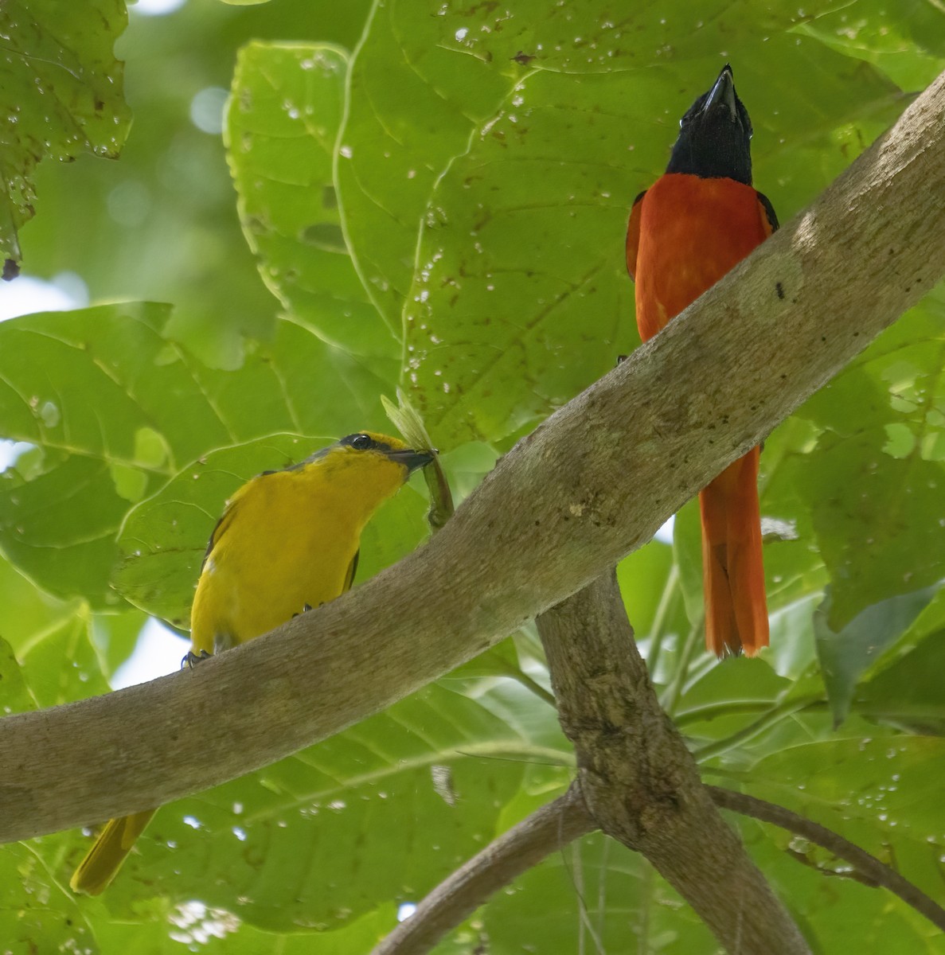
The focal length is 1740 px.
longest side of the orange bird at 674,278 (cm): 18.5
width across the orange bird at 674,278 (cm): 5.5
